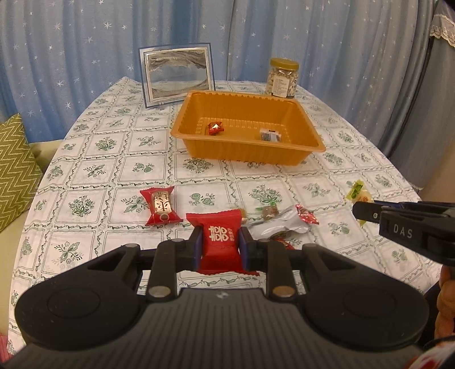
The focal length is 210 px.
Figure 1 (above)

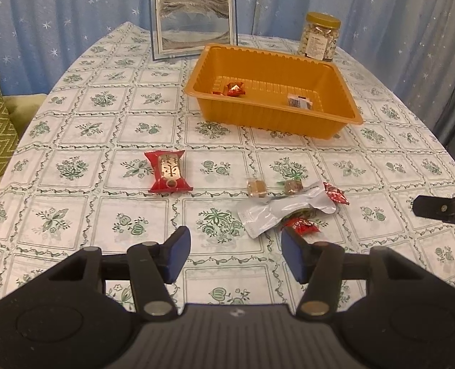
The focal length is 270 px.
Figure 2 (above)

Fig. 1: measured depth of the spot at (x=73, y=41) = 0.556 metres.
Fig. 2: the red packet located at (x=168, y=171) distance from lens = 0.301 metres.
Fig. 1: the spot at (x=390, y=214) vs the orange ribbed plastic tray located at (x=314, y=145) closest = The spot at (x=390, y=214).
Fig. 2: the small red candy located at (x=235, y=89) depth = 0.462 metres.
